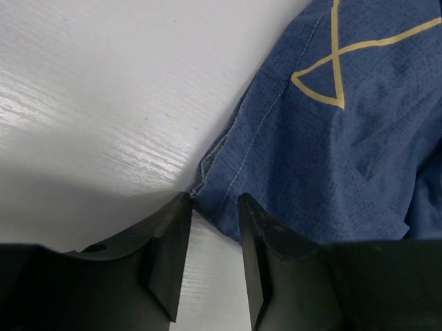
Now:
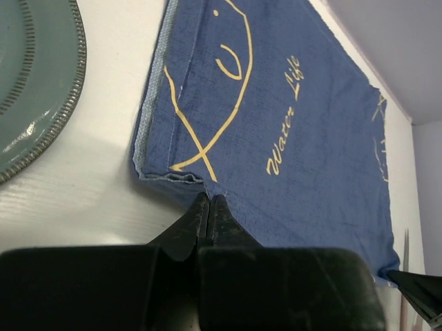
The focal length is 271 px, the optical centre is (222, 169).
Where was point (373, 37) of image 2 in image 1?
out of view
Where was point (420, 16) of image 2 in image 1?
out of view
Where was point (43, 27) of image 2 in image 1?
out of view
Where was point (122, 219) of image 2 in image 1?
out of view
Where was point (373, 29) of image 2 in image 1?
out of view
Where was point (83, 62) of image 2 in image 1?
out of view
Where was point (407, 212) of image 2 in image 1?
out of view
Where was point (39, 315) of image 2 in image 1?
on the gripper
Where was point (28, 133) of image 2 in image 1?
out of view
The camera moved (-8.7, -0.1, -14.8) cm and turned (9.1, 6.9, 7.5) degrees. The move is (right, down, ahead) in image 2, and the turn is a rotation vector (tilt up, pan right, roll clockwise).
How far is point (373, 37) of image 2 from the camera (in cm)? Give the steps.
Match in image 1: out of view, so can't triangulate
Estimated depth ≈ 59.2 cm
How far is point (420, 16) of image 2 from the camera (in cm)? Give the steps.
Match in image 1: out of view, so can't triangulate
Estimated depth ≈ 53.2 cm
